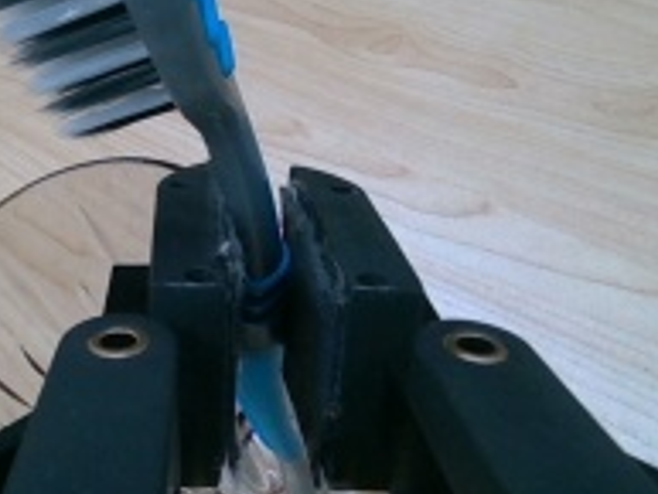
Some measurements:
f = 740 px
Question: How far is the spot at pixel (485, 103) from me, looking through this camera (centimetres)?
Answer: 29.8 centimetres

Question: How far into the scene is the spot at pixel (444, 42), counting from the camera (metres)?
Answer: 0.322 metres

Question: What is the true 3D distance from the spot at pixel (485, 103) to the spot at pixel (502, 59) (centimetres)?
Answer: 2.5 centimetres

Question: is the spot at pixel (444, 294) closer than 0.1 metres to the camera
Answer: No

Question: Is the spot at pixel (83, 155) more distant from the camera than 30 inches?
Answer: No

